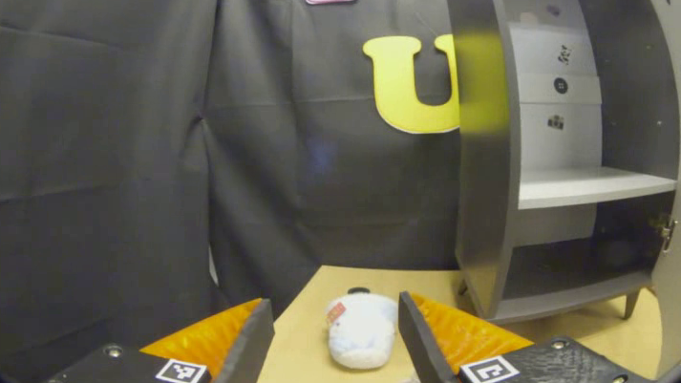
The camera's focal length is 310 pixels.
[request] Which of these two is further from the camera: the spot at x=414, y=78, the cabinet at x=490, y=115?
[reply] The spot at x=414, y=78 is further away.
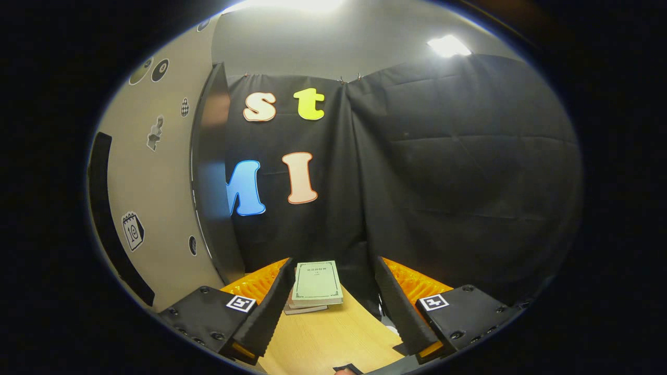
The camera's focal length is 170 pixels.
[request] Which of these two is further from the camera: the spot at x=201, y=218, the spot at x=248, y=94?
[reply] The spot at x=248, y=94 is further away.
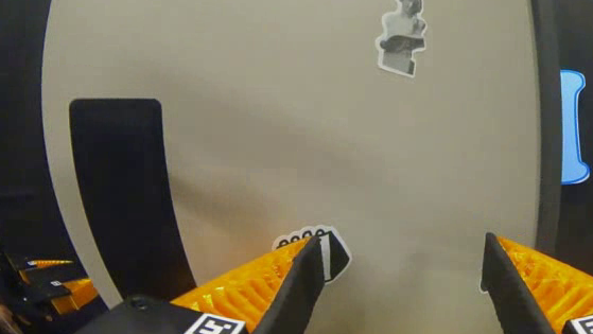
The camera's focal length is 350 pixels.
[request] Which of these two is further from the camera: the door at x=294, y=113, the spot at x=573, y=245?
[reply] The spot at x=573, y=245 is further away.
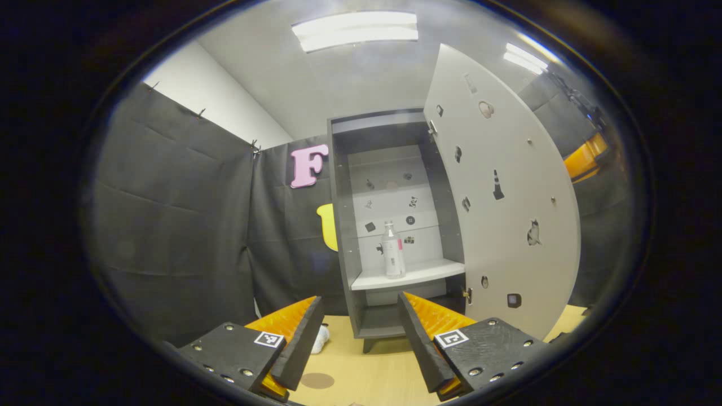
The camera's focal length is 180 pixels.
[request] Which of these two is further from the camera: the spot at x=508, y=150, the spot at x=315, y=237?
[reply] The spot at x=315, y=237 is further away.
